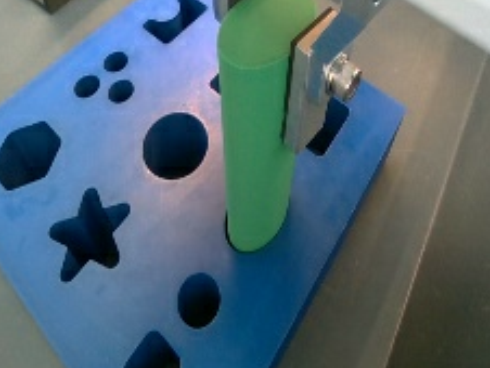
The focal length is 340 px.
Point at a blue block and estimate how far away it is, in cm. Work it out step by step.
Position in the image: (102, 198)
Endpoints: (0, 109), (306, 302)
Size in pixels = sqrt((306 - 0)^2 + (302 - 109)^2) = 362 px
Physical size: about 23.3 cm
Depth = focal length * physical size / size in pixels = 340 * 23.3 / 362 = 21.9 cm
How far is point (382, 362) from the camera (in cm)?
21.7
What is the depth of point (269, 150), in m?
0.141
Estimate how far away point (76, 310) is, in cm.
17.8
